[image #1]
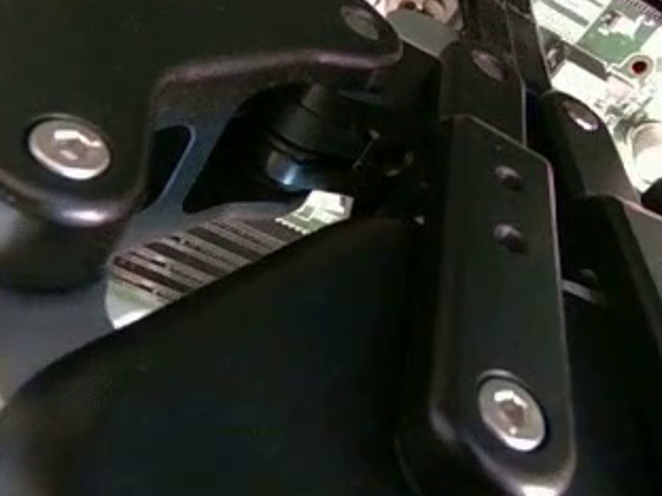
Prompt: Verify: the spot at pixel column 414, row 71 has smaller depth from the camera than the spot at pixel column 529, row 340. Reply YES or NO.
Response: NO.

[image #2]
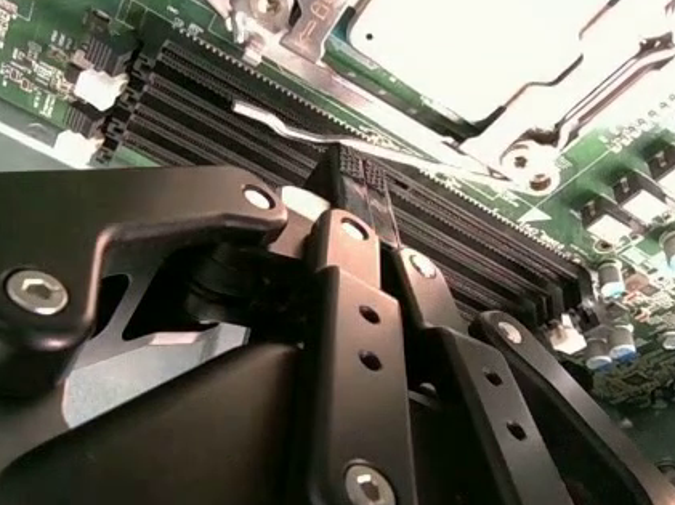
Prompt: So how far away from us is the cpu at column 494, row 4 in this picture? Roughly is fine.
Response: 13 cm.

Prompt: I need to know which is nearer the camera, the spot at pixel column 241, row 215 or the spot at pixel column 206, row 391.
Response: The spot at pixel column 206, row 391.

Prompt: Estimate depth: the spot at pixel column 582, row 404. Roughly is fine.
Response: 12 cm.

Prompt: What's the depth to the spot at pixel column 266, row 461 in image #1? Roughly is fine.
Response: 7 cm.

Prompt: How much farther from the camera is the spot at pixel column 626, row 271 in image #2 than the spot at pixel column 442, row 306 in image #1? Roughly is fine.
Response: 12 cm.

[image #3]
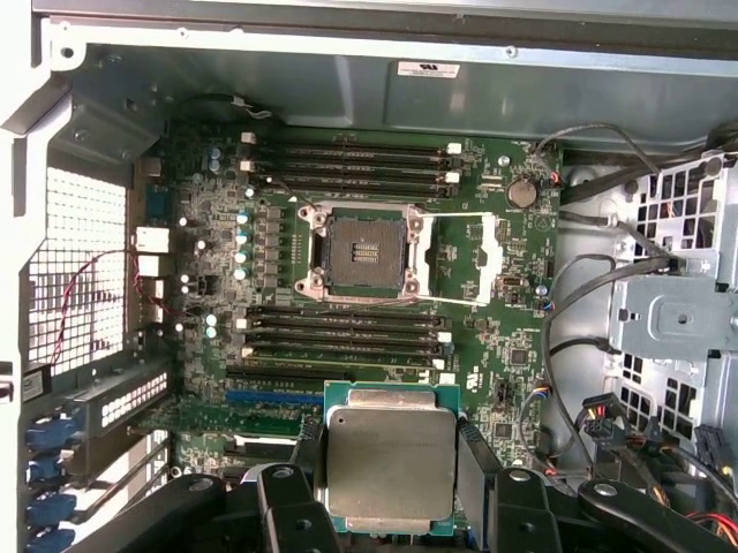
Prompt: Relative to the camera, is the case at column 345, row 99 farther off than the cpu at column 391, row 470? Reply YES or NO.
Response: YES.

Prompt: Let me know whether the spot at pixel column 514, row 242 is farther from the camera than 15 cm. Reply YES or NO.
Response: YES.

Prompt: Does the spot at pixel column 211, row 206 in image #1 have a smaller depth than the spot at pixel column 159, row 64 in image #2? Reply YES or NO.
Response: YES.

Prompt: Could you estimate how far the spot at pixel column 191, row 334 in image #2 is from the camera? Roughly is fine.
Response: 11 cm.

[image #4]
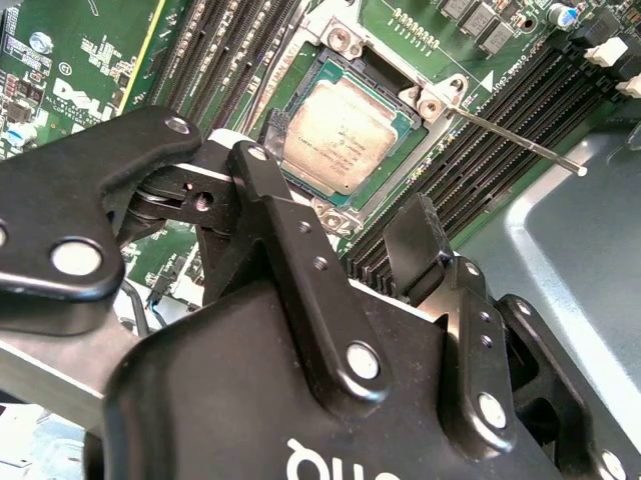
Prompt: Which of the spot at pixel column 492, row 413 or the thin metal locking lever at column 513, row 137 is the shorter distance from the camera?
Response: The spot at pixel column 492, row 413.

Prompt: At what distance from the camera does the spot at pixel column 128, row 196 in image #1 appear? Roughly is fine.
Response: 8 cm.

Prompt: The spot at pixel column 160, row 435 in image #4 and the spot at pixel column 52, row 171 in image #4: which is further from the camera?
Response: The spot at pixel column 52, row 171 in image #4.

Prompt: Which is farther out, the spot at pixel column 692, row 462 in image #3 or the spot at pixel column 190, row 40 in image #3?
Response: The spot at pixel column 692, row 462 in image #3.

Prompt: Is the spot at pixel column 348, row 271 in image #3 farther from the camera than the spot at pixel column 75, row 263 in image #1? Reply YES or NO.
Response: YES.

